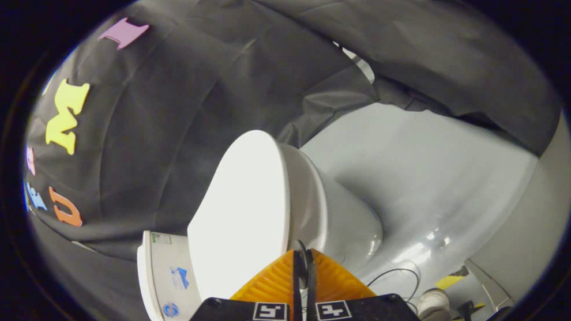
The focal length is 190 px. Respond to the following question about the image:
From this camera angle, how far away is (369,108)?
0.757 metres

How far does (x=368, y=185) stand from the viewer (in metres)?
0.590

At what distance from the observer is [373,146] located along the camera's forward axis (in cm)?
65.1

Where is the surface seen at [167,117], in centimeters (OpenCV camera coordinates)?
(-54.6, -24.0, 70.9)

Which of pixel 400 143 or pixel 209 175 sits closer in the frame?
pixel 400 143

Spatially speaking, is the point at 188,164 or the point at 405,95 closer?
the point at 405,95

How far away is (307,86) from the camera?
82.1 cm

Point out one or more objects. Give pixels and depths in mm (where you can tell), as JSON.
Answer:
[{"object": "grey floor", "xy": [435, 181], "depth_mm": 427}, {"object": "white toilet lid", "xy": [241, 216]}, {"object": "bowl", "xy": [340, 216]}, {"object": "thin black cable", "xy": [418, 280]}, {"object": "tank", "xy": [163, 279]}]

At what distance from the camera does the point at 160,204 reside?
0.898 meters

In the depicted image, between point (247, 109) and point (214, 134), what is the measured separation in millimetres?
217

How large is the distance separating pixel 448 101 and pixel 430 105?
15.2 cm

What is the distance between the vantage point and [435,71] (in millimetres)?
291

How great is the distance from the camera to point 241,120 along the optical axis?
3.032ft

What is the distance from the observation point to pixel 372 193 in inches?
22.15

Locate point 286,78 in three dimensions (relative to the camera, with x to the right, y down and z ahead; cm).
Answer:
(-0.2, -44.4, 78.9)

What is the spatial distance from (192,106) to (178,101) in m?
0.081

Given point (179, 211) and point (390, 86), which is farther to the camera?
point (179, 211)

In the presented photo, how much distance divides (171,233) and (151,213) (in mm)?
266
